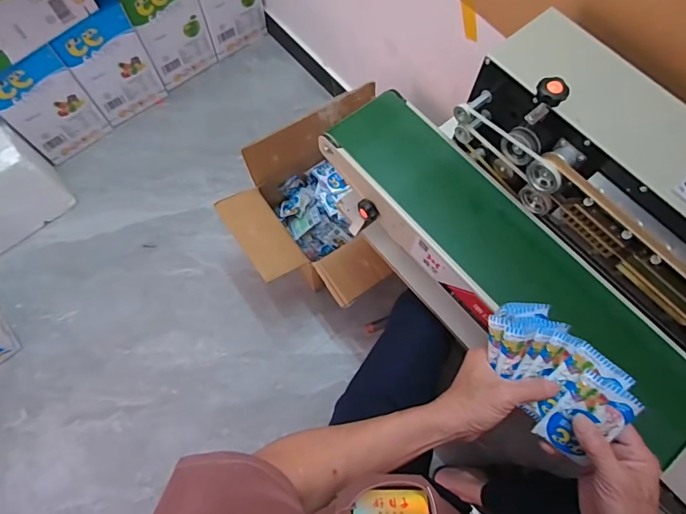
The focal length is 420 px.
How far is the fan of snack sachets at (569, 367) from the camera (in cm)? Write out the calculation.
Edge pixels: (488, 319), (619, 433)
True size: about 19.1 cm
Size in pixels = sqrt((619 - 488)^2 + (433 - 319)^2) = 174 px
Depth = focal length * true size / size in pixels = 420 * 19.1 / 174 = 46.1 cm
